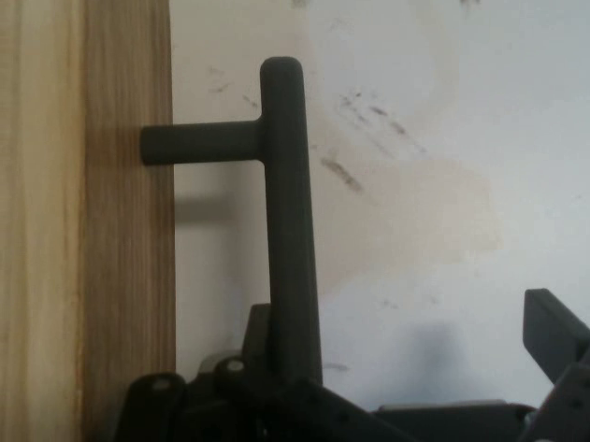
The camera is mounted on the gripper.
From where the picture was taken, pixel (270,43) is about 10.6 in away.
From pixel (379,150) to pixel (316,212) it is 1.6 in.
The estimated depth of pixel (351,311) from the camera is 9.8 in.
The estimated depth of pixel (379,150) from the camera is 10.3 in.
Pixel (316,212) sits 10.1 in from the camera.
